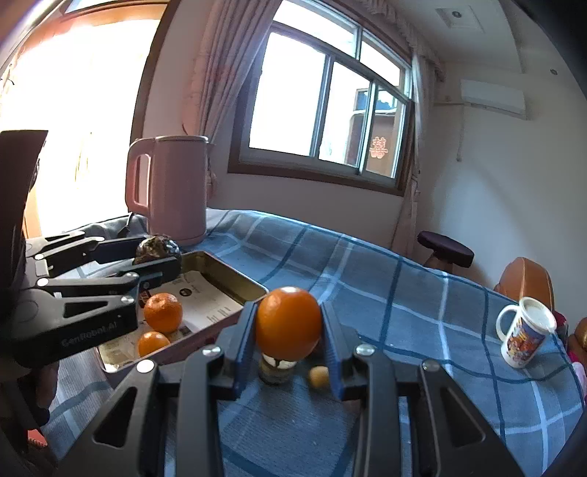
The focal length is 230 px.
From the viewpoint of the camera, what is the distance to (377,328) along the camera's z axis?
29.0 centimetres

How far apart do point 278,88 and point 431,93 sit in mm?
1865

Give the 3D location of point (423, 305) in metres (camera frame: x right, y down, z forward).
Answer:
(0.242, 0.095, 0.335)

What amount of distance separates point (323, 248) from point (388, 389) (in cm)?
38.7

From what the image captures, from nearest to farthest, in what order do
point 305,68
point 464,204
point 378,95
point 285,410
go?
point 285,410 < point 305,68 < point 378,95 < point 464,204

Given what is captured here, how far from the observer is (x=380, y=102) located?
5.414 ft

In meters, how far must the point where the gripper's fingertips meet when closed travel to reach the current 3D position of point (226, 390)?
0.069

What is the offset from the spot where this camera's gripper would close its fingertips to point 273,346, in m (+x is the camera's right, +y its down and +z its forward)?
(-0.007, 0.009, -0.029)

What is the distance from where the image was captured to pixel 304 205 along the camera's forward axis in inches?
60.77

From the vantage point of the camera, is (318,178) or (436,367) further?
(318,178)

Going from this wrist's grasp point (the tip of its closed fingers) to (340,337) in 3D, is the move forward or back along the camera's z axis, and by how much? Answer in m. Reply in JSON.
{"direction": "back", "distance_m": 0.041}

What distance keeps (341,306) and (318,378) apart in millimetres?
154

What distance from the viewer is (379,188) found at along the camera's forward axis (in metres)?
1.911

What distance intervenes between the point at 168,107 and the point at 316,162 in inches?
41.86

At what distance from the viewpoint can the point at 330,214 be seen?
1717 millimetres

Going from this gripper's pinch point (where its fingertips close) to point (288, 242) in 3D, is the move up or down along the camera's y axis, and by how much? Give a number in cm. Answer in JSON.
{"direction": "up", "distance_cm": 5.4}

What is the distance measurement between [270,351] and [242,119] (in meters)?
1.249

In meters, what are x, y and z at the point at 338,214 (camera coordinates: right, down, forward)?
(0.414, -0.299, 1.761)

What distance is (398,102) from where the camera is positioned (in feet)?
5.748

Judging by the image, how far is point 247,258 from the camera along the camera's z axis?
16.83 inches

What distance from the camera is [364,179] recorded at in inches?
71.12

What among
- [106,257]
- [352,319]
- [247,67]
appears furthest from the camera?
[247,67]

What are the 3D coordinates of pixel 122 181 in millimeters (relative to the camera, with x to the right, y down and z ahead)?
(-876, -372, 919)

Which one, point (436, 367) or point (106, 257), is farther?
point (106, 257)

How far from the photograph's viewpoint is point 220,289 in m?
0.319

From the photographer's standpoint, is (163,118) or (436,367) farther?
(163,118)

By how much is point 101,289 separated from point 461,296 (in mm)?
492
